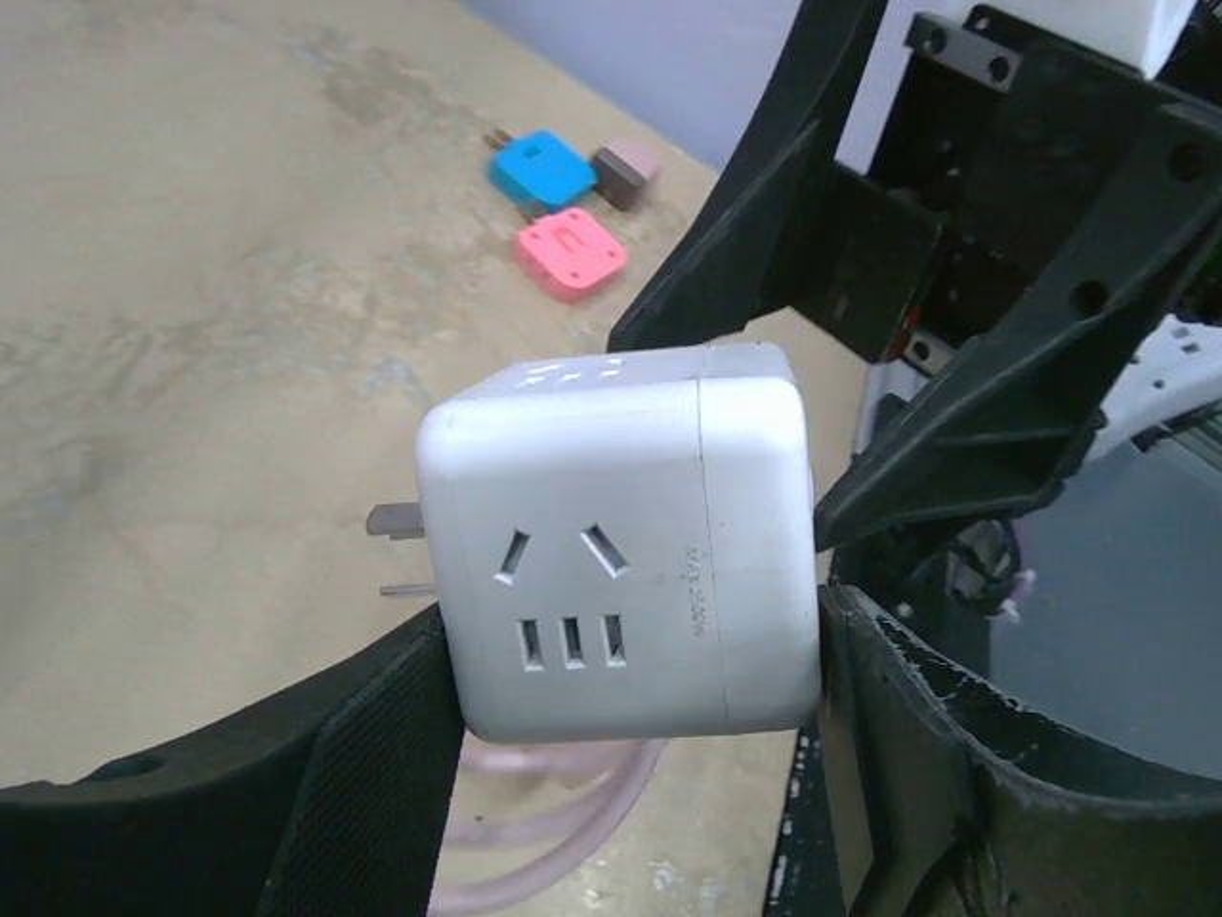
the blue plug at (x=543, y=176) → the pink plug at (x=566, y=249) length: 2.5 in
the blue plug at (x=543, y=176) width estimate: 2.4 in
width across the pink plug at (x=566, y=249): 2.4 in
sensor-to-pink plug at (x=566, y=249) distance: 20.6 in
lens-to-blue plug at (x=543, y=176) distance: 21.6 in
